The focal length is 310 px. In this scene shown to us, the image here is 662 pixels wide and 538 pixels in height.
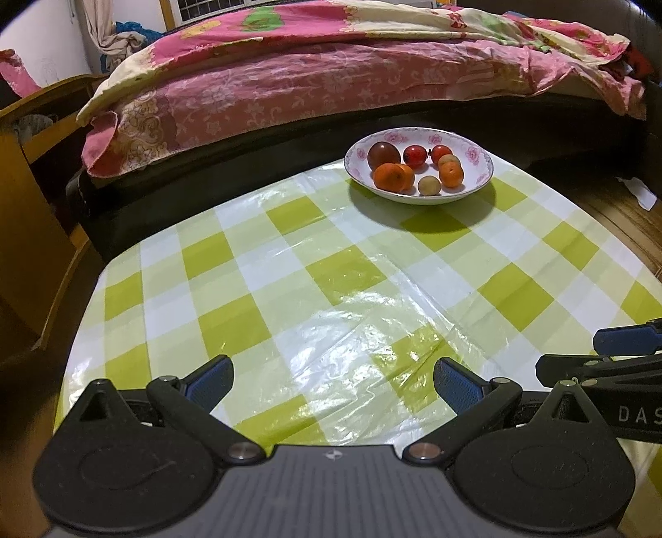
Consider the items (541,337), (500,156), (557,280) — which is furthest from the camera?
(500,156)

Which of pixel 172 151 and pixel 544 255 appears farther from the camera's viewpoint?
pixel 172 151

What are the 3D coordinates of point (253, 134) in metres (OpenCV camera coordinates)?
(-0.105, -0.201, 0.363)

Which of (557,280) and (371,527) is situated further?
(557,280)

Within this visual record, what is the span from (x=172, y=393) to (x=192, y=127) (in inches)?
14.43

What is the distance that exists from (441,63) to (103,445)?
1.797 ft

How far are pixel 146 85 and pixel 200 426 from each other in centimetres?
44.2

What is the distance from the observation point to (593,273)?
223mm

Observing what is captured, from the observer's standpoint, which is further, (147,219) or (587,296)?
(147,219)

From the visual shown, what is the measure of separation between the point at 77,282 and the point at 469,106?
102.1 centimetres

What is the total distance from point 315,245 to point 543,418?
0.26m

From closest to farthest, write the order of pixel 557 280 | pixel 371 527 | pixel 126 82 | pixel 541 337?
pixel 371 527, pixel 541 337, pixel 557 280, pixel 126 82

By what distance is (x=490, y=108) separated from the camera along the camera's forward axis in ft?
1.43

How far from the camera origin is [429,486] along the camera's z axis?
4.8 centimetres

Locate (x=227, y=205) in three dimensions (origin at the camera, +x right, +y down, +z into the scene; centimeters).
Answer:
(-13.5, -10.5, 37.1)

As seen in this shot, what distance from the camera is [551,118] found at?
1.623 feet

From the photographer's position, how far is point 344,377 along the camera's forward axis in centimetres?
20.8

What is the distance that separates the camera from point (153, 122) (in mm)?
307

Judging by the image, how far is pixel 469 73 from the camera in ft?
1.27

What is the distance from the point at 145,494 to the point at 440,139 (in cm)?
45.3

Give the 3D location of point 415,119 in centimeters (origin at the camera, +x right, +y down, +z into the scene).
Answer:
(12.7, -25.6, 41.1)

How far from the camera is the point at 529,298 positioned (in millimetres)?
224

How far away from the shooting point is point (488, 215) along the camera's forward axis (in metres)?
0.30
